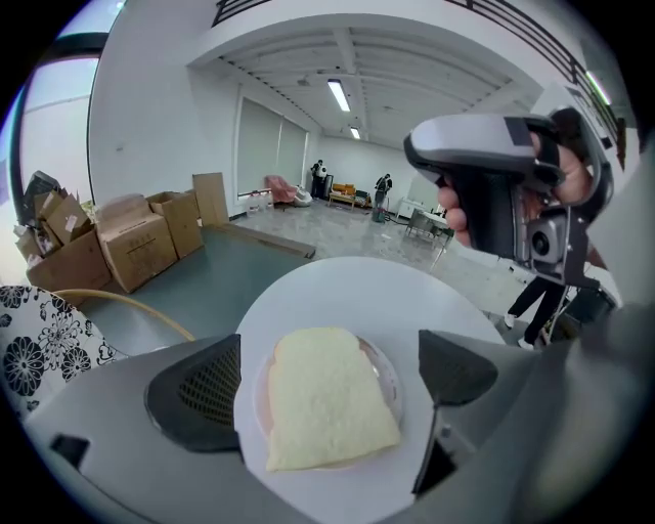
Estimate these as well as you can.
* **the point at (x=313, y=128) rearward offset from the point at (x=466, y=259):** 1.05 metres.
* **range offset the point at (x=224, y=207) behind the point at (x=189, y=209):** 1.31 metres.
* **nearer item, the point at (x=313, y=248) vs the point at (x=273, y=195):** The point at (x=313, y=248).
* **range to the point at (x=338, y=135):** 5.10 metres.
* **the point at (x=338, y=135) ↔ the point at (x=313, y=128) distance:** 1.04 metres.
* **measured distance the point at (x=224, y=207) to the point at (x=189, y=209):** 1.52 metres.
